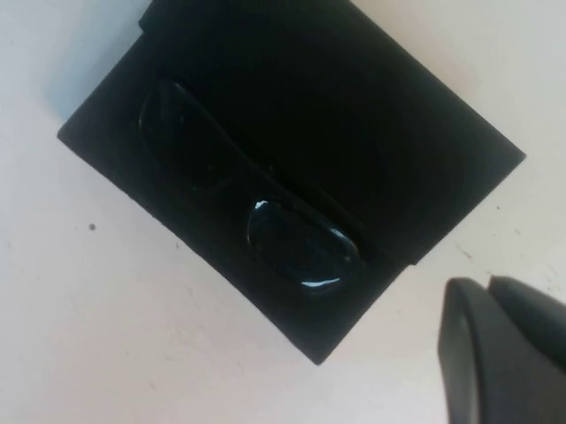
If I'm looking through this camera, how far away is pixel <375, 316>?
289 mm
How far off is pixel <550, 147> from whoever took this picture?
279 mm
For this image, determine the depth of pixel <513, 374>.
71 mm
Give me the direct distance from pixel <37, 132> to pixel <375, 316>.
211 mm
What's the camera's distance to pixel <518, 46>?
281 mm
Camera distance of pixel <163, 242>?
292 mm
